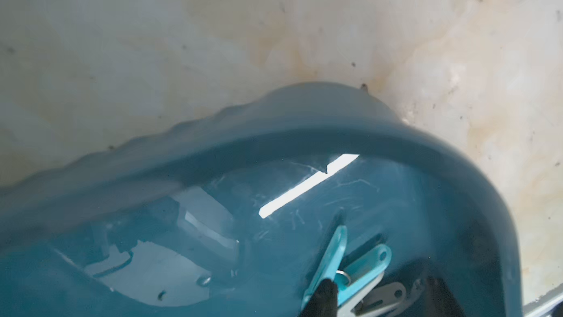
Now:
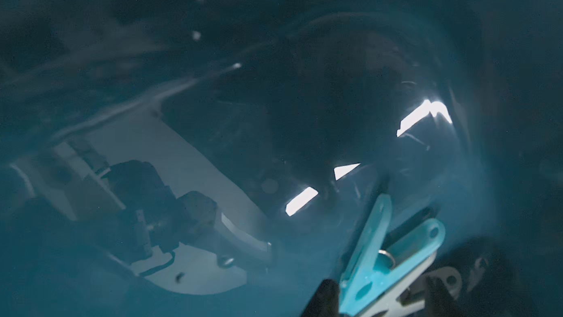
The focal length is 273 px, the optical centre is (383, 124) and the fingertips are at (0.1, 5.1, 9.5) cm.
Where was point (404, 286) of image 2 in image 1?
[358, 299]
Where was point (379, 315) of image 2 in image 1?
out of view
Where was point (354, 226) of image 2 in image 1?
[317, 250]
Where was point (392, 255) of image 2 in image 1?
[347, 274]
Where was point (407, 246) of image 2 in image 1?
[360, 267]
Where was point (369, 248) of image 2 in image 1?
[328, 269]
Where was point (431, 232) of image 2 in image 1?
[380, 256]
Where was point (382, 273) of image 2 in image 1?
[341, 288]
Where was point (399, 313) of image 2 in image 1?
out of view
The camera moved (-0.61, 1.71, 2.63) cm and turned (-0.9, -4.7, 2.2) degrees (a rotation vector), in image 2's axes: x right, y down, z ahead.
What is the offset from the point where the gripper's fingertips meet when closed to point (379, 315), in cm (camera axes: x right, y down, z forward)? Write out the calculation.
Match in image 1: out of view, so can't triangulate
Depth by eye ≈ 12.3 cm
Right of the camera ≈ -0.2 cm
Down from the camera ≈ 8.0 cm
Offset = (right, down, depth) - fingertips = (-0.2, 8.0, 12.3) - (0.1, 5.1, 9.5) = (-0.3, 2.9, 2.8) cm
Would closing now pinch that exact spot? no
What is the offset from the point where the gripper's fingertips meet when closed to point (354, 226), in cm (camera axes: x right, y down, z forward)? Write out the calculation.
Match in image 1: (317, 250)
Lens distortion: small, but non-square pixels can throw off triangulation
Depth by eye ≈ 11.4 cm
Right of the camera ≈ -1.2 cm
Down from the camera ≈ 4.0 cm
Offset = (right, down, depth) - fingertips = (-1.2, 4.0, 11.4) - (0.1, 5.1, 9.5) = (-1.3, -1.1, 1.9) cm
Would closing now pinch that exact spot? no
